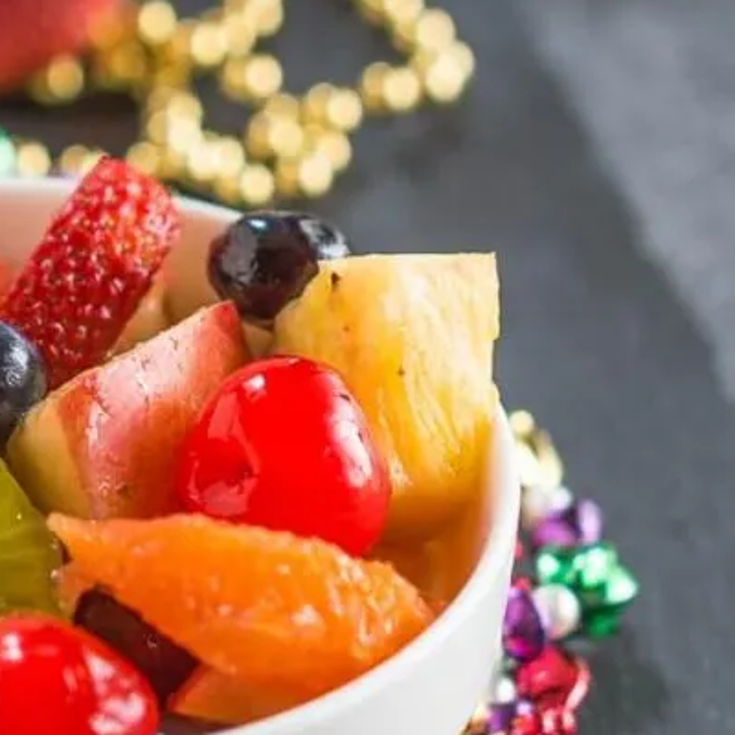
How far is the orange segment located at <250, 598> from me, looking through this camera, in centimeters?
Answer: Roughly 37.3 cm
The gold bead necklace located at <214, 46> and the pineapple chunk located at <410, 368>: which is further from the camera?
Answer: The gold bead necklace
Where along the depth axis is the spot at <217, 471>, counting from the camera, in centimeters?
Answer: Roughly 39.2 cm
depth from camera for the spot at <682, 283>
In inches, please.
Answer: Roughly 21.9 in
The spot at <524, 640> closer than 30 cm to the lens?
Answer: Nope
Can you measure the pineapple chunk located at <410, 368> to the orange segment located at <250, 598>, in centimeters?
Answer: Roughly 4.7 cm
